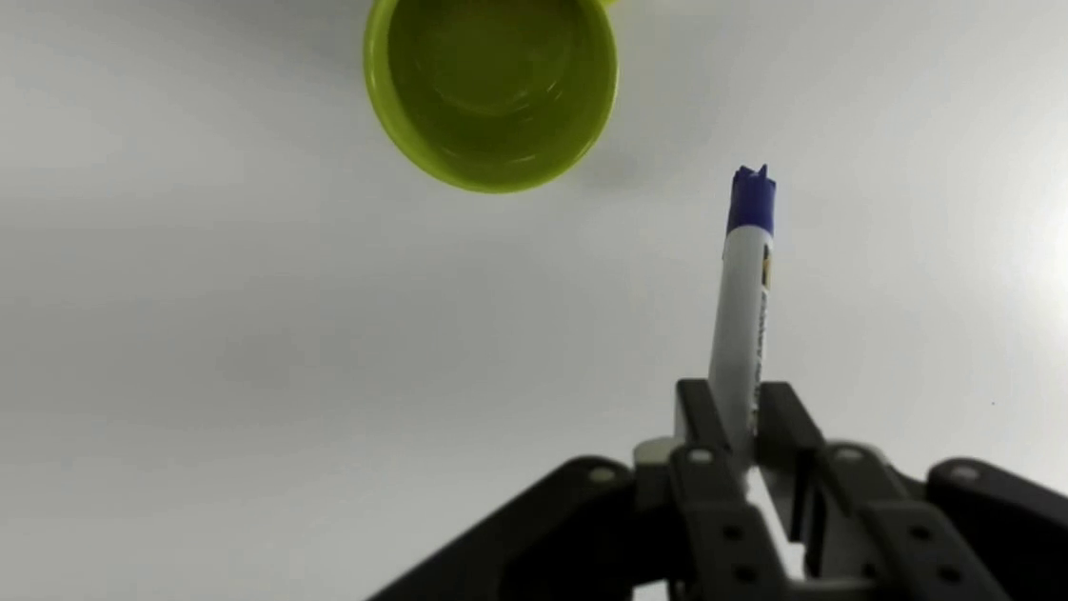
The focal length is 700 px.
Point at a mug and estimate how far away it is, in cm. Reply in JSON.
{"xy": [490, 158], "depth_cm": 27.4}
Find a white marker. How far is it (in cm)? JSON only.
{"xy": [738, 305], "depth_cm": 18.4}
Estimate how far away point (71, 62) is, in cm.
29.1
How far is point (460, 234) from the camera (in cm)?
36.0
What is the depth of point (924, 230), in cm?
40.0
